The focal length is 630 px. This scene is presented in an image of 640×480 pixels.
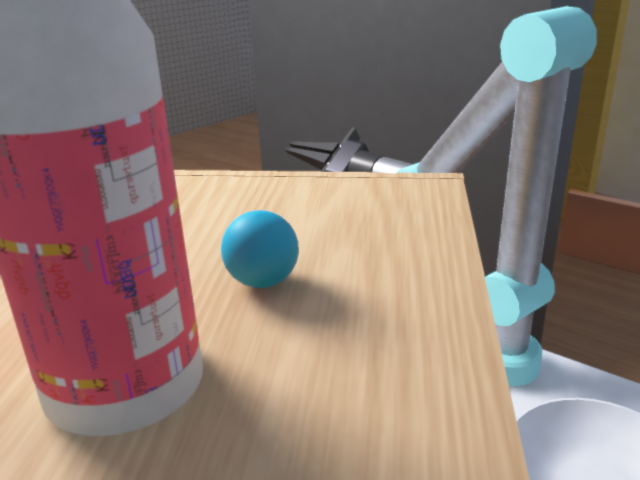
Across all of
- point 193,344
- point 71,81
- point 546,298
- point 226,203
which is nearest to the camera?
point 71,81

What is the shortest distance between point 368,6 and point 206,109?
8.212 ft

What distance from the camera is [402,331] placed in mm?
292

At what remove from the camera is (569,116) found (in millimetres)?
1450

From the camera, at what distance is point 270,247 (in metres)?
0.31

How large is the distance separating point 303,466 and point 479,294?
0.14 m

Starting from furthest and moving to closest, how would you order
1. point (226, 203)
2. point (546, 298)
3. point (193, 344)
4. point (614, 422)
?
point (546, 298), point (614, 422), point (226, 203), point (193, 344)

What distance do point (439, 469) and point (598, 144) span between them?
7.813 feet

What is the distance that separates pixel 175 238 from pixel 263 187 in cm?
22.2

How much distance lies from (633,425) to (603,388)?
0.302ft

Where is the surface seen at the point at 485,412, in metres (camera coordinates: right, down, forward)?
(0.063, 0.066, 0.243)

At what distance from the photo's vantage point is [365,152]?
2.920 ft

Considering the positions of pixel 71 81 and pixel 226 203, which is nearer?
pixel 71 81

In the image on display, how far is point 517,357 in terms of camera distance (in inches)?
28.55

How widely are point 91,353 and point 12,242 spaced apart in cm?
4.7

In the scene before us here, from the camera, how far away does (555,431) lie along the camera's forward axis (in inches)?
25.52

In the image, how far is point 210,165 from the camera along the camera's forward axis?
319.9cm

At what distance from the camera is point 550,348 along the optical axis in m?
1.80

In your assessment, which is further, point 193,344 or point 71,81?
point 193,344

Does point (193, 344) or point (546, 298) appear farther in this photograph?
point (546, 298)

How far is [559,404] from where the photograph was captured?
2.151ft

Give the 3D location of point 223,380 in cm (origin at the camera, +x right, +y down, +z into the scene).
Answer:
(-4.0, 5.9, 26.5)

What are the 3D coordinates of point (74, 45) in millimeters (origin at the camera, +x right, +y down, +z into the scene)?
(-70, -55, 180)
